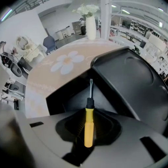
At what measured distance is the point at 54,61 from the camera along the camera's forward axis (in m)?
0.271

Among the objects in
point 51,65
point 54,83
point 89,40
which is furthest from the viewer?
point 89,40

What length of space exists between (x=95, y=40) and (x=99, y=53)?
214 mm

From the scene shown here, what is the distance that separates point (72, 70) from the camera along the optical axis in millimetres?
201

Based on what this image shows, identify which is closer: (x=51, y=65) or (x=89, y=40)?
(x=51, y=65)

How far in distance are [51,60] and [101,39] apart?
1.339 feet

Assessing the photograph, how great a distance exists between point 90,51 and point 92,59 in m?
0.074

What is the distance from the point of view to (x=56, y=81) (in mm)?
193

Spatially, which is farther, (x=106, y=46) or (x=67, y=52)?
(x=67, y=52)

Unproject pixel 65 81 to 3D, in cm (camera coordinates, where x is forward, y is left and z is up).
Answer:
(18.3, 6.8, 0.9)

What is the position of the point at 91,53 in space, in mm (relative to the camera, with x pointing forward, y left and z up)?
(230, -34, 159)

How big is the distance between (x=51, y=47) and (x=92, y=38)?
1810mm

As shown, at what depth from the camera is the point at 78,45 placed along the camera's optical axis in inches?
12.12

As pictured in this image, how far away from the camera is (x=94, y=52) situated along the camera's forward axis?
0.230 metres

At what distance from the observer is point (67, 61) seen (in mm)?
238

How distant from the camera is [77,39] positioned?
2566 mm

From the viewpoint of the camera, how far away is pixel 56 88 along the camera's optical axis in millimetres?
180
